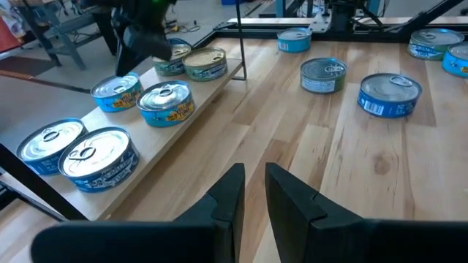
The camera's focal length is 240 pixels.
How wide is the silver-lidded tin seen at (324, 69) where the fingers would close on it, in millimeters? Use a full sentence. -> The silver-lidded tin seen at (324, 69) measures 76mm across.
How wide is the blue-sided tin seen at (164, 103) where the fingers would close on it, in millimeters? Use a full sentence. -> The blue-sided tin seen at (164, 103) measures 79mm across.
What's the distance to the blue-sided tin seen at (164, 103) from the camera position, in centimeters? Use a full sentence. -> The blue-sided tin seen at (164, 103) appears at a camera distance of 35.0cm.
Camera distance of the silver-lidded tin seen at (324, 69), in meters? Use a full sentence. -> Looking through the camera, the silver-lidded tin seen at (324, 69) is about 0.448m away.
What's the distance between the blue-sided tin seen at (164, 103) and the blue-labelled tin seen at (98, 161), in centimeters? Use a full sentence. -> The segment joining the blue-sided tin seen at (164, 103) and the blue-labelled tin seen at (98, 161) has a length of 12.2cm.
